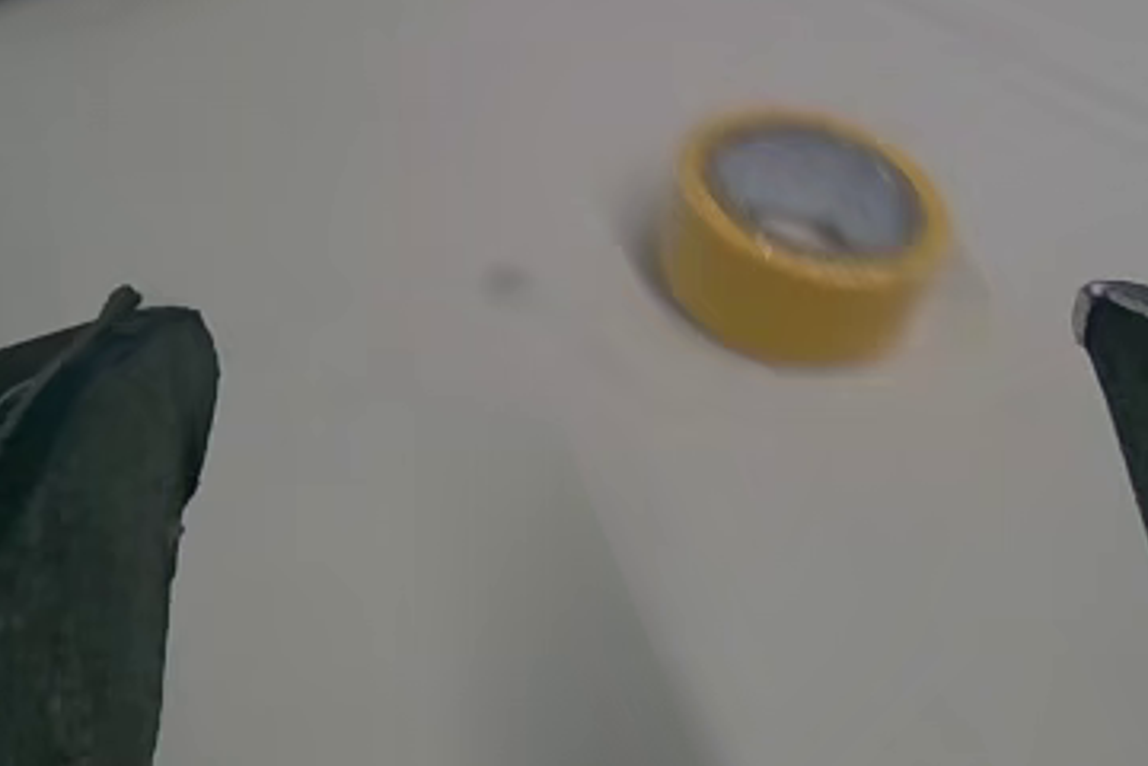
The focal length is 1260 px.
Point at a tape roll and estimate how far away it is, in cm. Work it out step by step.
Location: (808, 234)
Edges: (673, 197), (930, 283)
Size in the image = √((930 - 673)² + (283 - 197)²) = 271 px
Real size ≈ 4.1 cm
Distance from the camera = focal length × real size / size in the image = 1260 × 4.1 / 271 = 19.1 cm
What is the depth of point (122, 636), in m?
0.077
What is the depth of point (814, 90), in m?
0.258
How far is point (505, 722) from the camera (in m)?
0.138
